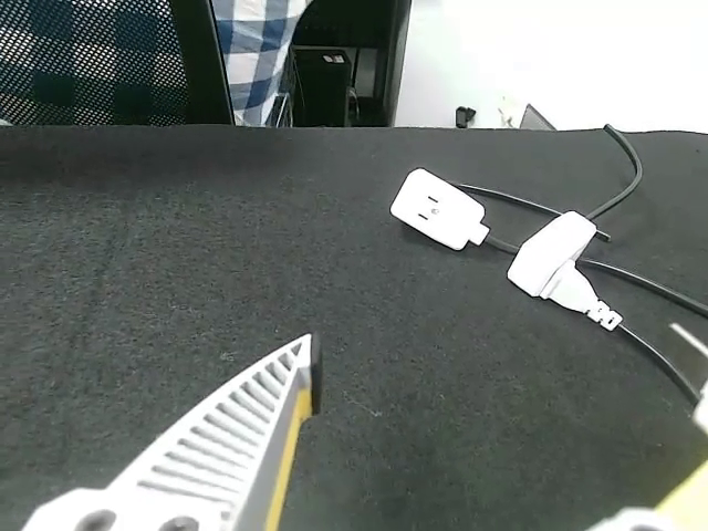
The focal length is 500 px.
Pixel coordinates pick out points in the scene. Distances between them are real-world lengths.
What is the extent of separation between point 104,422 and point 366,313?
0.403 ft

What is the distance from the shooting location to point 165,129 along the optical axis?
375 millimetres

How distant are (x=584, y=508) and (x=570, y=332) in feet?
0.295

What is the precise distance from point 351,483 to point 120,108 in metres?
0.388

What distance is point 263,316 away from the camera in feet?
0.797

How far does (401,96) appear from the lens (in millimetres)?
1522

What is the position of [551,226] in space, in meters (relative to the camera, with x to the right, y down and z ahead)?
(0.111, -0.018, 0.267)

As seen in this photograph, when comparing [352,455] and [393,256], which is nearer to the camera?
[352,455]

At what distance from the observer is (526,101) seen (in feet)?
4.030

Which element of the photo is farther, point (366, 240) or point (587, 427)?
point (366, 240)

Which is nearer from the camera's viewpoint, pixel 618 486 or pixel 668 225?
pixel 618 486

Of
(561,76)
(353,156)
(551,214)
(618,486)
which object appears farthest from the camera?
(561,76)

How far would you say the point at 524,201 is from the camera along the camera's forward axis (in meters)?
0.335

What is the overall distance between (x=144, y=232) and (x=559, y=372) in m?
0.228

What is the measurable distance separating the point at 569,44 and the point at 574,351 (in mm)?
1028

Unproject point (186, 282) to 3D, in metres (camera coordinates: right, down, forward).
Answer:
(-0.080, 0.011, 0.257)

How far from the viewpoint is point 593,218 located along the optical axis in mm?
325

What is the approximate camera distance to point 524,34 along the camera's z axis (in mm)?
1208

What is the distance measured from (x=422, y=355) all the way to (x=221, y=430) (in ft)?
0.491

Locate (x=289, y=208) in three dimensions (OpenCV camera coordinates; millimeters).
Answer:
(-33, -33, 313)

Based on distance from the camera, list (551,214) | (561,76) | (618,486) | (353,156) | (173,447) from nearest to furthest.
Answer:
(173,447) → (618,486) → (551,214) → (353,156) → (561,76)

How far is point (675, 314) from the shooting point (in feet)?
0.875

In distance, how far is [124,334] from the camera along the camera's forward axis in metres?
0.229
